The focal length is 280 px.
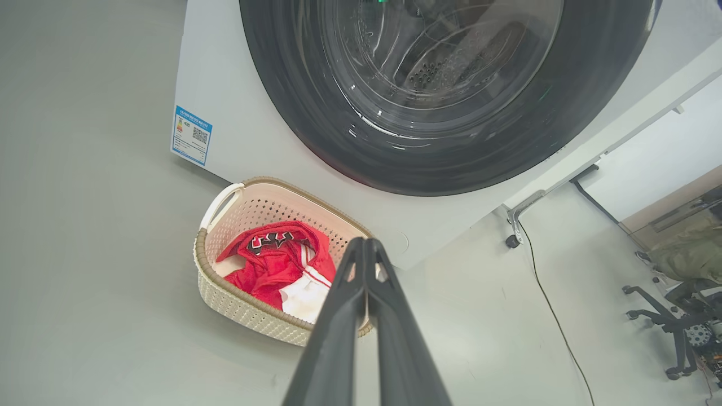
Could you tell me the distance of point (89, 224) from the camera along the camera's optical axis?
1.198 feet

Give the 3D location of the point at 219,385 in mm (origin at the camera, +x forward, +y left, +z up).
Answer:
(386, 204, -245)

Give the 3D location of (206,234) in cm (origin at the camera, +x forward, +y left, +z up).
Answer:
(35.4, 20.1, -2.5)

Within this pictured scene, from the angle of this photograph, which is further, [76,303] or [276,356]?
[276,356]

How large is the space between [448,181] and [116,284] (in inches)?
19.59

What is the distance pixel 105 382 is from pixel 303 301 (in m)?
0.262

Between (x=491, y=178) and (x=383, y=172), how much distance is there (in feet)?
0.543

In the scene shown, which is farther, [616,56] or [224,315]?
[224,315]

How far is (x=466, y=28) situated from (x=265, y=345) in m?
0.564

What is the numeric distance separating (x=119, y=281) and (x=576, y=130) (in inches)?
25.63

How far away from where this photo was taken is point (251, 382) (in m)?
0.416

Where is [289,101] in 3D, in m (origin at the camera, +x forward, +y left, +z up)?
(0.416, 0.110, 0.173)

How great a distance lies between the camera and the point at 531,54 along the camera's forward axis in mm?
352

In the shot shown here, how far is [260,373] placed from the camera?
0.431 metres

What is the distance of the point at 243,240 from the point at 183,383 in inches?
8.66

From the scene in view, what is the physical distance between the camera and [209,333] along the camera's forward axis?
0.408 metres

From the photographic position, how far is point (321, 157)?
465mm

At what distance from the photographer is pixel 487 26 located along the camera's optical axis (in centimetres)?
35.4

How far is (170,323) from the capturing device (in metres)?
0.382

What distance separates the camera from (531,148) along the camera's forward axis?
15.24 inches
